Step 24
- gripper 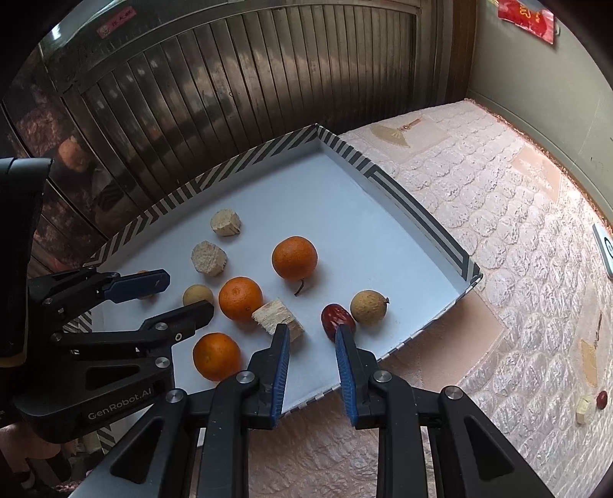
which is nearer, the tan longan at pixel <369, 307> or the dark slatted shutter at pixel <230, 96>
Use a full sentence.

When the tan longan at pixel <369, 307> and the dark slatted shutter at pixel <230, 96> are compared by distance to the camera, the closer is the tan longan.

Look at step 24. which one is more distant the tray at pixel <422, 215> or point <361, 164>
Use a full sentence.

From the camera's viewpoint, the farther of the tray at pixel <422, 215> and point <361, 164> is point <361, 164>.

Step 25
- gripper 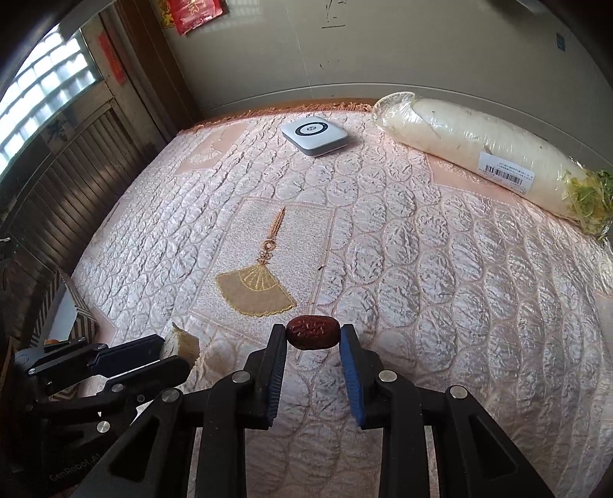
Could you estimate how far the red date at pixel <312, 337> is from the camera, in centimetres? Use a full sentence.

The red date at pixel <312, 337> sits 11.7 cm from the camera.

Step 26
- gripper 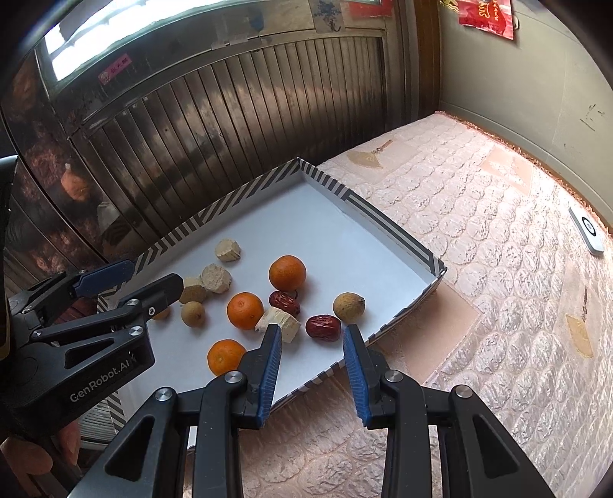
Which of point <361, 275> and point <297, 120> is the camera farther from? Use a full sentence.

Between point <297, 120> and point <361, 275>, the one that lies farther from the camera is point <297, 120>.

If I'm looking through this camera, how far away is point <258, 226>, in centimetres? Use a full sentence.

The picture puts point <258, 226> at a depth of 27.2 cm.

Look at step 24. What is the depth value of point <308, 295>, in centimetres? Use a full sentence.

Along the camera's viewing axis, point <308, 295> is 17.5 cm out.

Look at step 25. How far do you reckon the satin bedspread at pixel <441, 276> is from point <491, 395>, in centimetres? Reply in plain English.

Straight-line distance, the satin bedspread at pixel <441, 276> to point <491, 395>: 9.4 cm.

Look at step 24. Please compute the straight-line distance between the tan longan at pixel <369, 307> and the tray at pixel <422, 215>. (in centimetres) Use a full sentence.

The vector from the tan longan at pixel <369, 307> to the tray at pixel <422, 215> has a length of 8.3 cm.

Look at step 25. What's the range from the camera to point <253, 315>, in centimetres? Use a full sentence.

From the lens, point <253, 315> is about 16.9 cm away.

